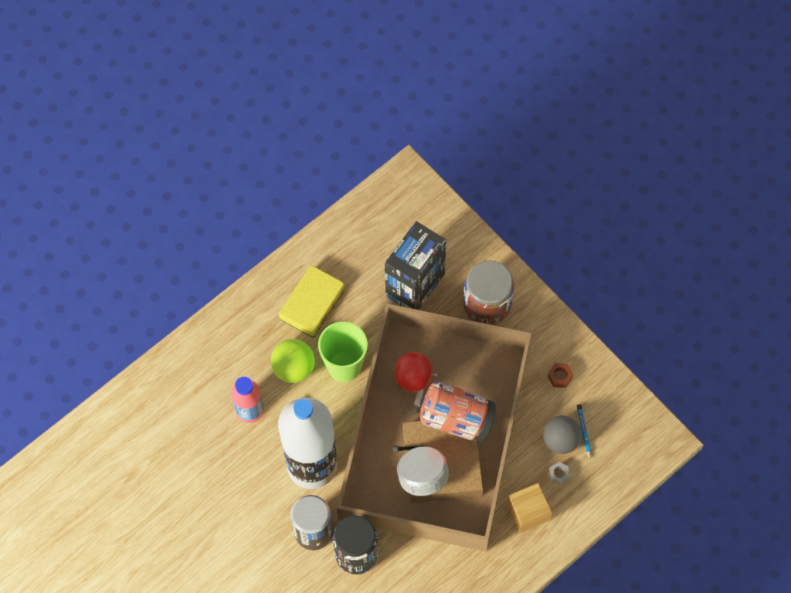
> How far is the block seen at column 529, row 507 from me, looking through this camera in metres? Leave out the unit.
3.19
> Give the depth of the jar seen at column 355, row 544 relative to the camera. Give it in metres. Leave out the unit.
3.09
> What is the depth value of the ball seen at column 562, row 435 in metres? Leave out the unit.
3.22
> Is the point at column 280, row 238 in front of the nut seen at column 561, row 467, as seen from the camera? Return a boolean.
false
